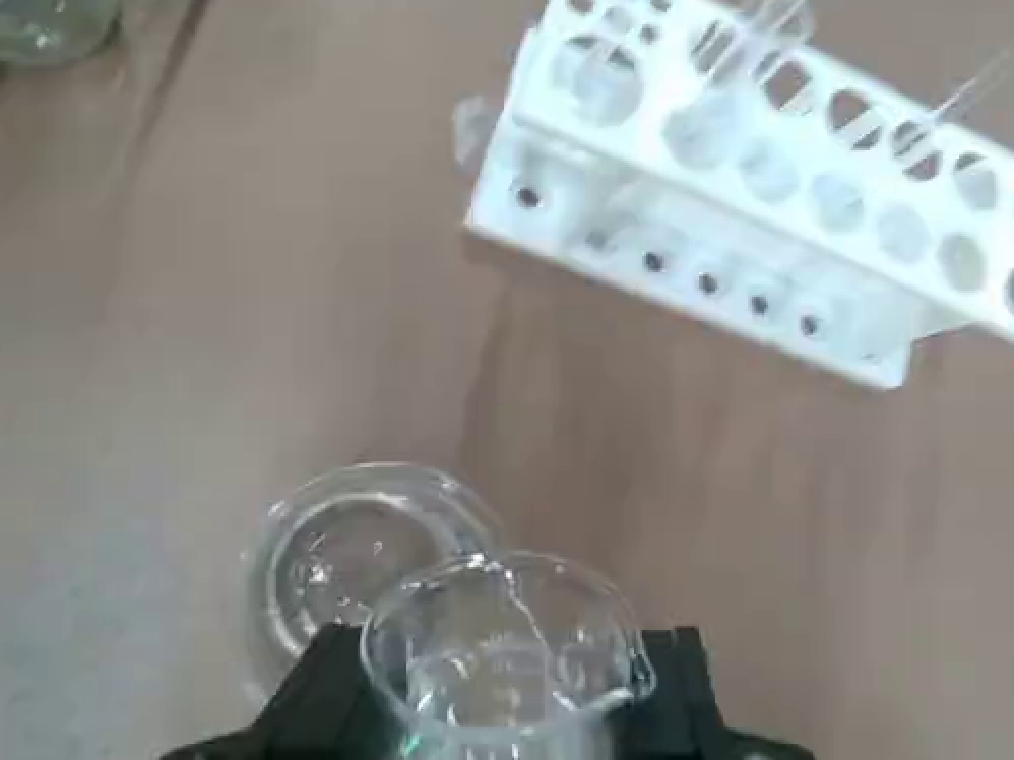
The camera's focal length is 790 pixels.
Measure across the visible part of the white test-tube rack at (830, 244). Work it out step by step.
Real size ≈ 12.1 cm
Edge pixels: (738, 333), (843, 64)
Size in pixels = √((843 − 738)² + (333 − 64)²) = 289 px
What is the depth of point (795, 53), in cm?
27.3
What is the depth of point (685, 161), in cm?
25.5
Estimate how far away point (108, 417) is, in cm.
28.4
